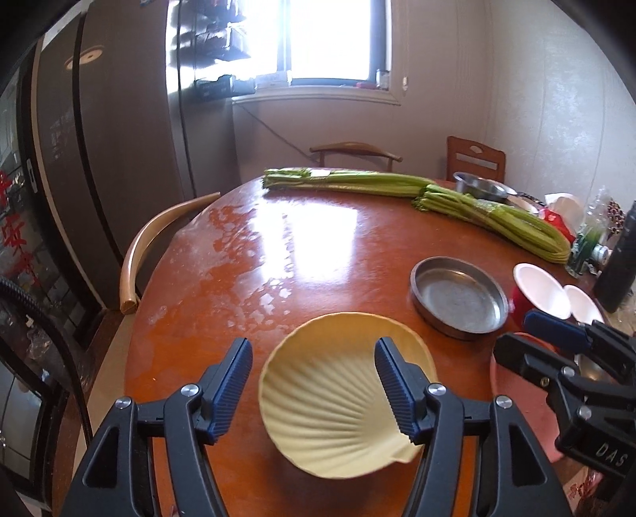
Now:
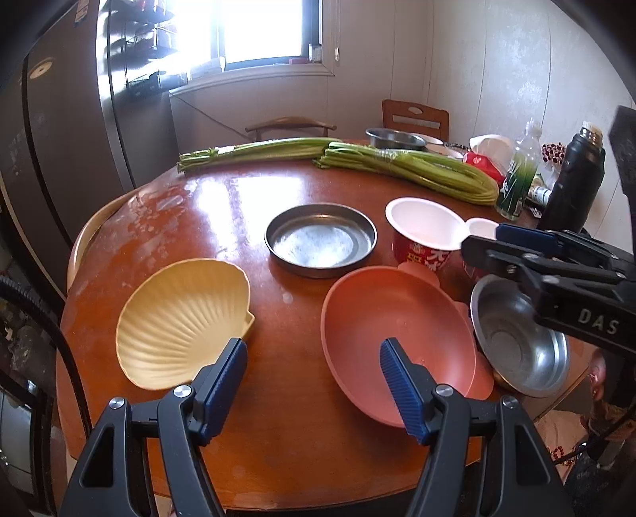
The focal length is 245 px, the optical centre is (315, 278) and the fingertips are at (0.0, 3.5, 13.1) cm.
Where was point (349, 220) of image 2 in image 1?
[477, 280]
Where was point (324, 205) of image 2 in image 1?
[454, 260]
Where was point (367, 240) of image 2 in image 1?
[493, 303]
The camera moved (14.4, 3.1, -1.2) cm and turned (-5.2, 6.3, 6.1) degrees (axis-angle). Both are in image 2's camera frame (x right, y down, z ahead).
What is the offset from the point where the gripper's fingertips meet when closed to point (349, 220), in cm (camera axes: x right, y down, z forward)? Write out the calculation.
Match in image 1: (477, 280)
Lens distortion: too large to triangulate
Depth by eye ≈ 33.4 cm
Right of the camera ≈ 4.7 cm
Down from the camera ≈ -8.1 cm
Offset = (right, down, depth) − fingertips = (4.7, -8.1, 33.4) − (0.0, 3.5, 13.1) = (4.7, -11.6, 20.3) cm
Between the fingers? no
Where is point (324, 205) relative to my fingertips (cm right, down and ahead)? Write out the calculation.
Match in image 1: (454, 260)
Lens distortion: too large to triangulate
Depth by eye ≈ 34.1 cm
Right of the camera ≈ 1.3 cm
Down from the camera ≈ -10.5 cm
Offset = (right, down, depth) − fingertips = (1.3, -10.5, 34.1) − (0.0, 3.5, 13.1) = (1.3, -14.0, 21.0) cm
Between the fingers? no
